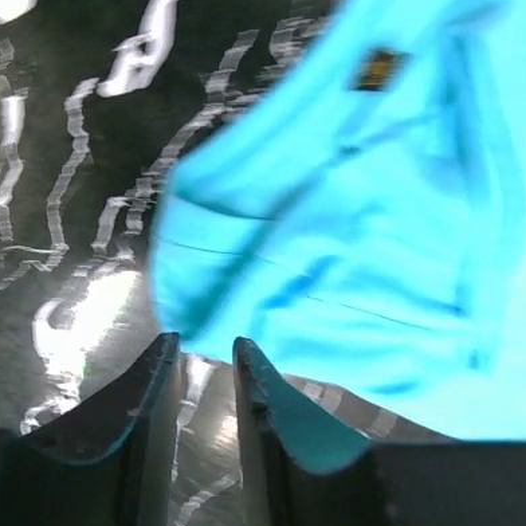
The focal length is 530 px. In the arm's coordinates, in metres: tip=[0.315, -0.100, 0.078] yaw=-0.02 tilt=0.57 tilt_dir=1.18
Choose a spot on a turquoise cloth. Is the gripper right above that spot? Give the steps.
Turquoise cloth: at (420, 242)
Where the gripper would land: (169, 273)
Gap right in the image ≈ 0.113 m
Gap up in the image ≈ 0.007 m
Image right, in the arm's axes = (cos(yaw), sin(yaw)) = (cos(-0.02), sin(-0.02)) = (1.000, -0.020)
Image up, in the arm's axes = (-sin(yaw), cos(yaw)) = (0.020, 1.000)
Move = gap right · image right + gap up · image up = 0.113 · (1.000, -0.020) + 0.007 · (0.020, 1.000) = (0.113, 0.005) m
New position = tip + move = (0.315, -0.100) + (0.113, 0.005) = (0.428, -0.095) m
Length of the move = √(0.113² + 0.005²) = 0.113 m
Lined up (within 0.02 m)? 0.113 ≥ 0.02, so no
